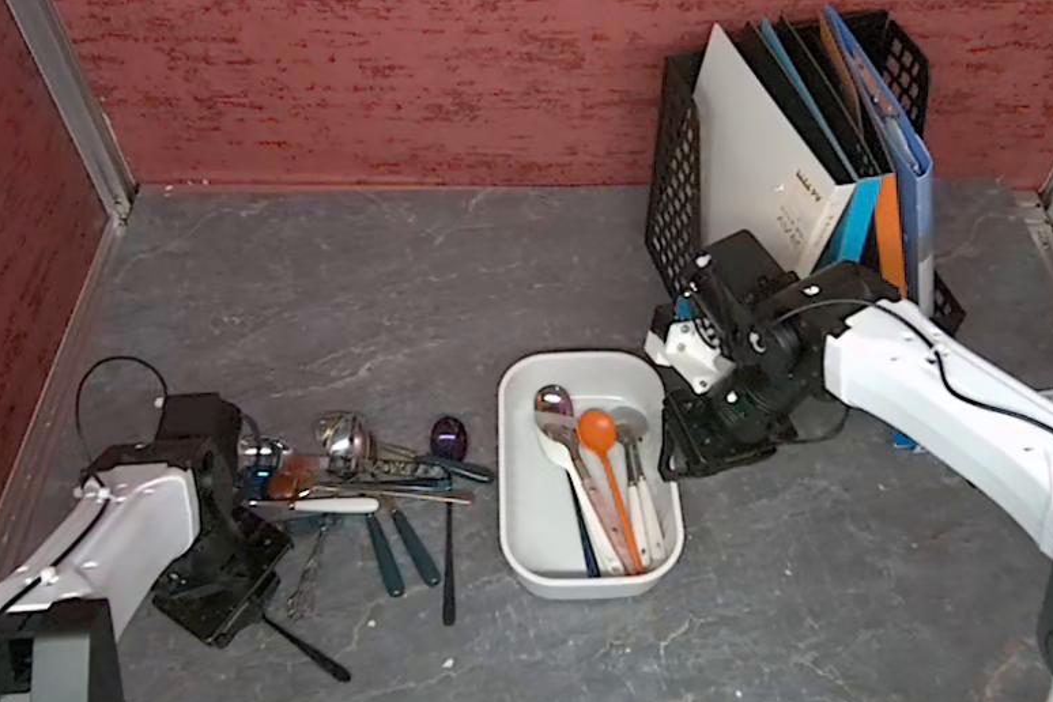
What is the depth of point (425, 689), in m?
0.853
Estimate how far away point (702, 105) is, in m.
0.981
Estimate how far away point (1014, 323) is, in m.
1.115
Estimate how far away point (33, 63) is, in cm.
107.3
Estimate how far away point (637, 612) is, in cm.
89.6
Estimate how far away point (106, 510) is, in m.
0.575
